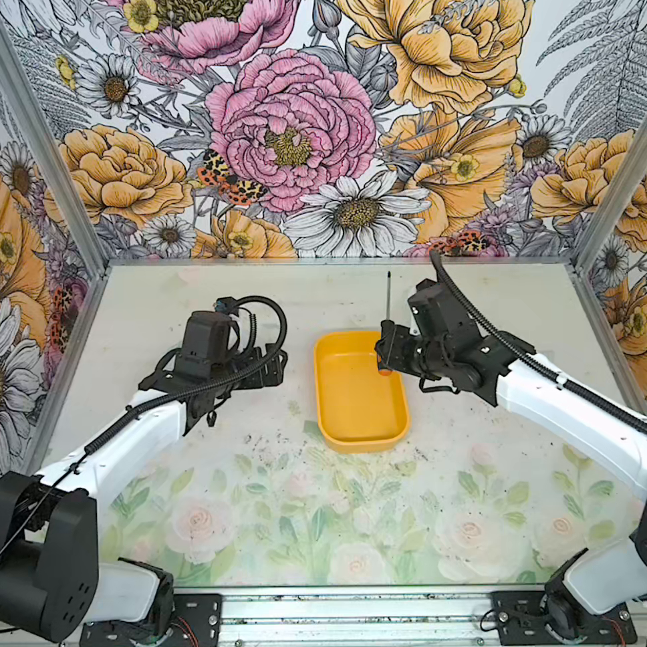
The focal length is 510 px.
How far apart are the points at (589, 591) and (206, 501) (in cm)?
58.5
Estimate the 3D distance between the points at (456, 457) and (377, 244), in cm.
54.7
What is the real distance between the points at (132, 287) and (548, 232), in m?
1.004
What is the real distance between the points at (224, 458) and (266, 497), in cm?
10.7
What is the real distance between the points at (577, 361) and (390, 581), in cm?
59.5
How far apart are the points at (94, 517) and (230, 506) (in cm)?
44.8
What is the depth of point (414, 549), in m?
0.827
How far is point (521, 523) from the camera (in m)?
0.850
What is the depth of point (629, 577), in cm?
55.2
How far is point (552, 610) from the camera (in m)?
0.678
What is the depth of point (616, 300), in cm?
115.3
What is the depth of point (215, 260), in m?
1.283
